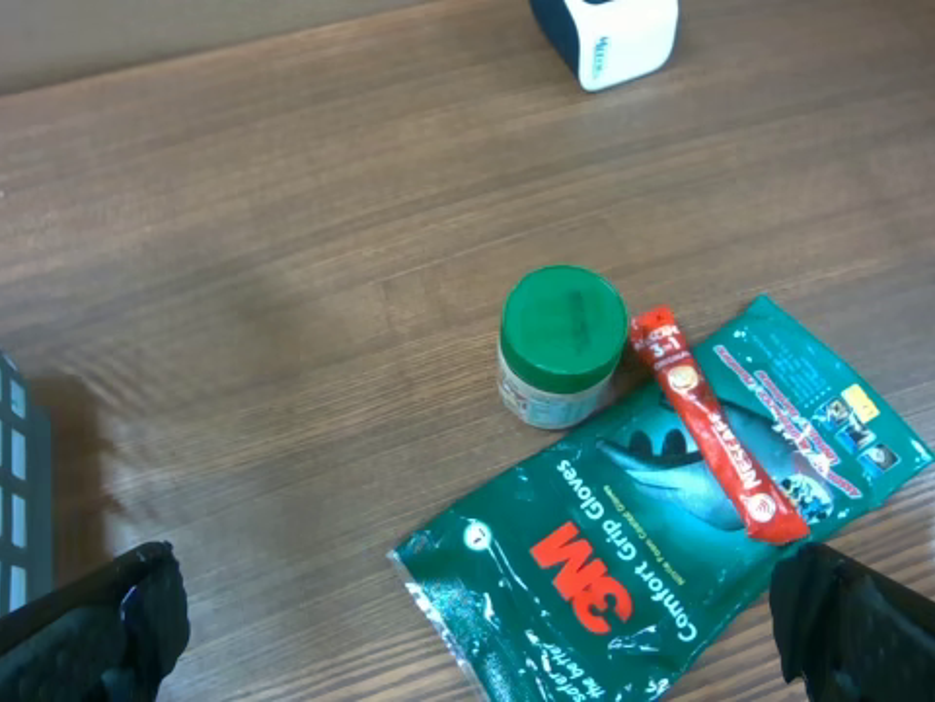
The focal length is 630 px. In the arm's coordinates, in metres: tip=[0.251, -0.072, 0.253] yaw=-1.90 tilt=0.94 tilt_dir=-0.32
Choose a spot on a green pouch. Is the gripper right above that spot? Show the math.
Green pouch: pixel (585, 572)
Where the gripper would land: (489, 649)
Error right in the picture ≈ 0.051 m
Error up in the picture ≈ 0.037 m
Picture right, in the arm's axes = (cos(yaw), sin(yaw)) = (cos(-1.90), sin(-1.90)) = (-0.323, -0.946)
Picture up, in the arm's axes = (-sin(yaw), cos(yaw)) = (0.946, -0.323)
Move = error right × picture right + error up × picture up = 0.051 × (-0.323, -0.946) + 0.037 × (0.946, -0.323) = (0.019, -0.060) m
New position = tip + move = (0.251, -0.072) + (0.019, -0.060) = (0.270, -0.132) m
Length of the move = √(0.019² + (-0.060)²) = 0.063 m
Lined up (within 0.02 m)? 0.063 ≥ 0.02, so no
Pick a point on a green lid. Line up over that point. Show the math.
Green lid: pixel (561, 324)
Where the gripper would land: (489, 649)
Error right in the picture ≈ 0.036 m
Error up in the picture ≈ 0.149 m
Picture right, in the arm's axes = (cos(yaw), sin(yaw)) = (cos(-1.90), sin(-1.90)) = (-0.323, -0.946)
Picture up, in the arm's axes = (-sin(yaw), cos(yaw)) = (0.946, -0.323)
Move = error right × picture right + error up × picture up = 0.036 × (-0.323, -0.946) + 0.149 × (0.946, -0.323) = (0.129, -0.082) m
New position = tip + move = (0.251, -0.072) + (0.129, -0.082) = (0.380, -0.154) m
Length of the move = √(0.129² + (-0.082)²) = 0.153 m
Lined up before moving (within 0.02 m)? 0.153 ≥ 0.02, so no
